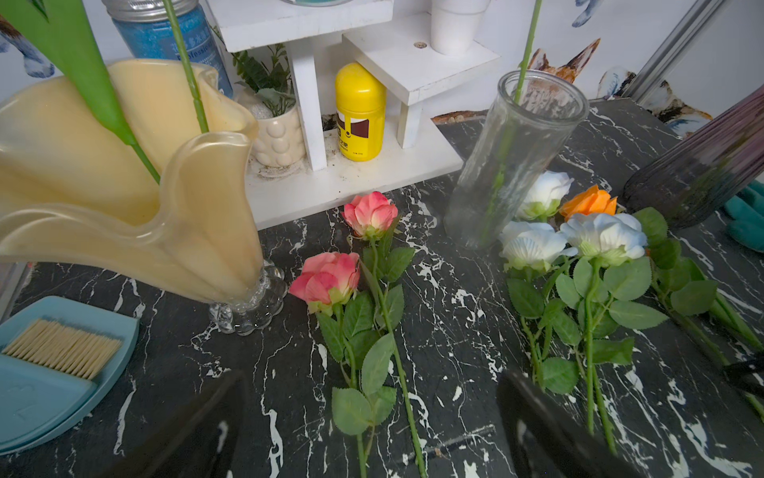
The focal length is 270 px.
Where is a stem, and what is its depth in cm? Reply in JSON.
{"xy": [194, 92], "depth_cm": 17.1}
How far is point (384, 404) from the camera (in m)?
0.274
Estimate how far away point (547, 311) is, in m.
0.285
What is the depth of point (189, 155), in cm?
13.2
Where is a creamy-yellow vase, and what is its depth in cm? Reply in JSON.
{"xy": [86, 210], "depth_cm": 11.3}
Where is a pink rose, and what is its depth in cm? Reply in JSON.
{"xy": [324, 286], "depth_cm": 29.6}
